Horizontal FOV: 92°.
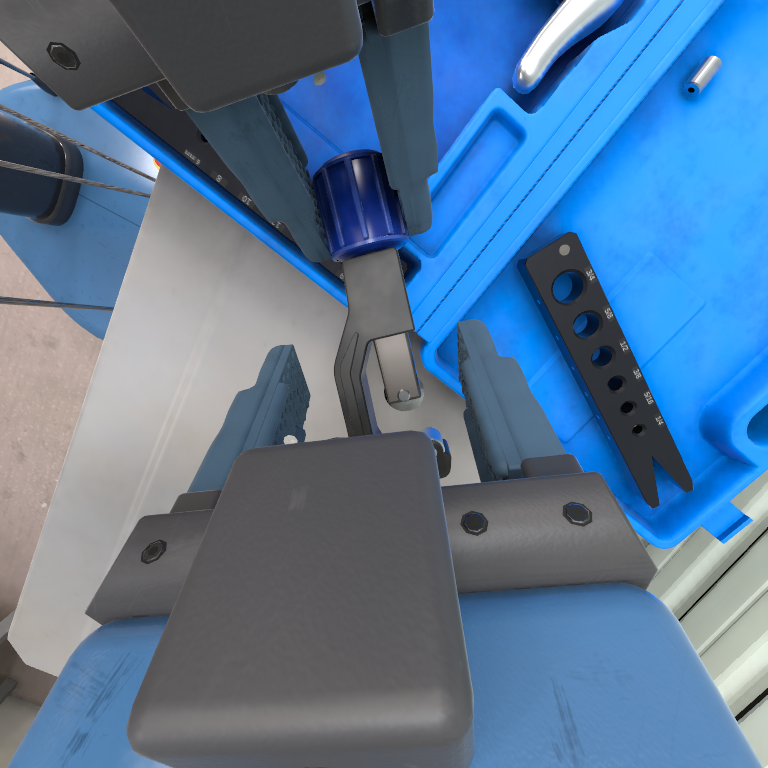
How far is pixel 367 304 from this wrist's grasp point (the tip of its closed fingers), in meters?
0.024

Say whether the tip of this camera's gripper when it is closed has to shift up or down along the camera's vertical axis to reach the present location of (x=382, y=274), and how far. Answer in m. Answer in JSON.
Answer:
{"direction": "up", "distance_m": 0.034}

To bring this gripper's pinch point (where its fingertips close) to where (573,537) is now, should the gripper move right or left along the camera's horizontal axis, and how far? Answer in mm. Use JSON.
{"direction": "right", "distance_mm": 34}

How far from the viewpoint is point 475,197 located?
0.743 ft

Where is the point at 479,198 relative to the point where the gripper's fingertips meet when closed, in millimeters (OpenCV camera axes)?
(60, -102, 64)

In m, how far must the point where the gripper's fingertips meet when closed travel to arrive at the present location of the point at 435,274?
0.100

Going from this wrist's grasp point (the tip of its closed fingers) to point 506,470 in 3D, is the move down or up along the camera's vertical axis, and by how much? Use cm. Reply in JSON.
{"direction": "down", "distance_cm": 3.0}

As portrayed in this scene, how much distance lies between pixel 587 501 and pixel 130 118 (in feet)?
1.027

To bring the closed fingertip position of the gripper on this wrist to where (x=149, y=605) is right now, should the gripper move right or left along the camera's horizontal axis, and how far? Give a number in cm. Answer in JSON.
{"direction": "left", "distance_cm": 3.8}

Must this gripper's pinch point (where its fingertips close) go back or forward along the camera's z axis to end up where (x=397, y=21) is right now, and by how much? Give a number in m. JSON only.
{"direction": "back", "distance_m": 0.078}

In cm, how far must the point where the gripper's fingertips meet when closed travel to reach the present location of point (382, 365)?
0.2

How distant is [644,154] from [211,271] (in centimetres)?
29.8

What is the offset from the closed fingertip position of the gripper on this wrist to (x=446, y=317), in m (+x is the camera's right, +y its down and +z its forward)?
(0.042, -0.033, 0.081)

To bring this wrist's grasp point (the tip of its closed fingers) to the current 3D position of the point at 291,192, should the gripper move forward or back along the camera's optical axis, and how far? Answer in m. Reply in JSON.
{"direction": "back", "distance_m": 0.036}

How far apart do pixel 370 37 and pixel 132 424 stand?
0.322 m

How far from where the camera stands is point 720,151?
229mm

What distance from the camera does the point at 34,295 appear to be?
1.097 m

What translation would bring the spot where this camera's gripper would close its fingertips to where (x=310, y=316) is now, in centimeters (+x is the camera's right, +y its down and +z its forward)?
(-5.3, -4.0, 11.8)

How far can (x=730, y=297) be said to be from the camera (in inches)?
9.89

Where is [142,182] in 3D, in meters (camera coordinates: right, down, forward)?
(-0.495, -0.413, 0.760)
